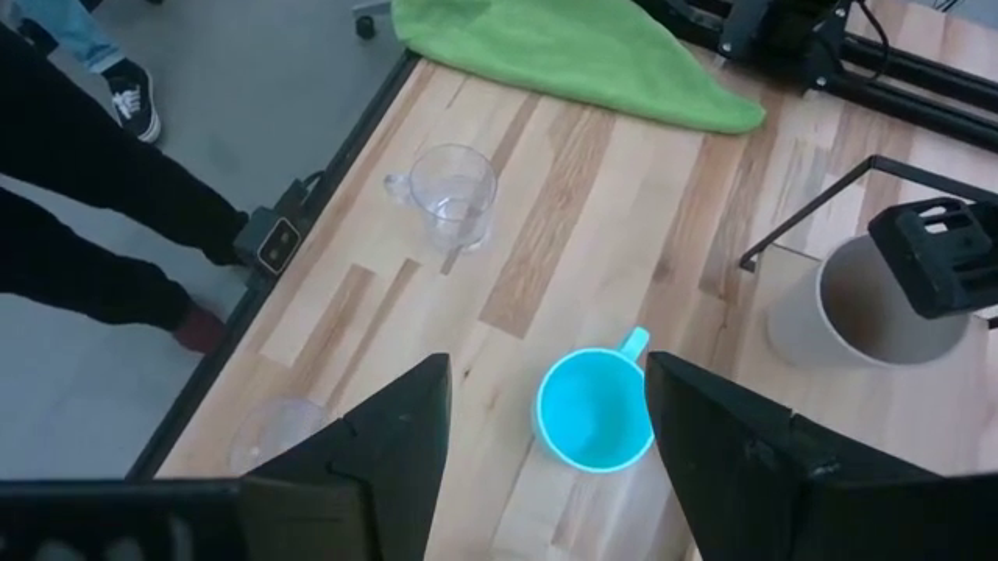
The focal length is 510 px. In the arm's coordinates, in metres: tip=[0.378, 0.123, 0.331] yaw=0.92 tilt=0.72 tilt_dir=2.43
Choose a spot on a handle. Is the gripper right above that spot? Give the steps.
Handle: pixel (632, 345)
Going straight down, the gripper lands at: (492, 445)
Gap right in the picture: about 0.103 m
Gap up in the picture: about 0.070 m
Picture right, in the arm's axes = (cos(yaw), sin(yaw)) = (cos(0.92), sin(0.92)) = (0.606, 0.796)
Picture up, in the arm's axes = (-sin(yaw), cos(yaw)) = (-0.796, 0.606)
Move = gap right * picture right + gap up * picture up = 0.103 * (0.606, 0.796) + 0.070 * (-0.796, 0.606) = (0.007, 0.124) m
Goal = tip + move = (0.378, 0.123) + (0.007, 0.124) = (0.385, 0.247) m
Length of the move = sqrt(0.007^2 + 0.124^2) = 0.124 m
Lined up (within 0.02 m)? 0.124 >= 0.02, so no
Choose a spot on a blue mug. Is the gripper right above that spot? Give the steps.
Blue mug: pixel (590, 410)
Going straight down, the gripper lands at: (492, 445)
Gap right in the picture: about 0.082 m
Gap up in the picture: about 0.029 m
Picture right, in the arm's axes = (cos(yaw), sin(yaw)) = (cos(0.92), sin(0.92)) = (0.606, 0.796)
Picture up, in the arm's axes = (-sin(yaw), cos(yaw)) = (-0.796, 0.606)
Move = gap right * picture right + gap up * picture up = 0.082 * (0.606, 0.796) + 0.029 * (-0.796, 0.606) = (0.027, 0.083) m
Goal = tip + move = (0.378, 0.123) + (0.027, 0.083) = (0.405, 0.206) m
Length of the move = sqrt(0.027^2 + 0.083^2) = 0.087 m
Lined up (within 0.02 m)? 0.087 >= 0.02, so no
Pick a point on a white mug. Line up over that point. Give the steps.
White mug: pixel (867, 312)
Going straight down, the gripper lands at: (492, 445)
Gap right in the picture: about 0.270 m
Gap up in the picture: about 0.088 m
Picture right, in the arm's axes = (cos(yaw), sin(yaw)) = (cos(0.92), sin(0.92)) = (0.606, 0.796)
Picture up, in the arm's axes = (-sin(yaw), cos(yaw)) = (-0.796, 0.606)
Move = gap right * picture right + gap up * picture up = 0.270 * (0.606, 0.796) + 0.088 * (-0.796, 0.606) = (0.094, 0.268) m
Goal = tip + move = (0.378, 0.123) + (0.094, 0.268) = (0.472, 0.391) m
Length of the move = sqrt(0.094^2 + 0.268^2) = 0.284 m
Lined up before moving (within 0.02 m)? 0.284 >= 0.02, so no
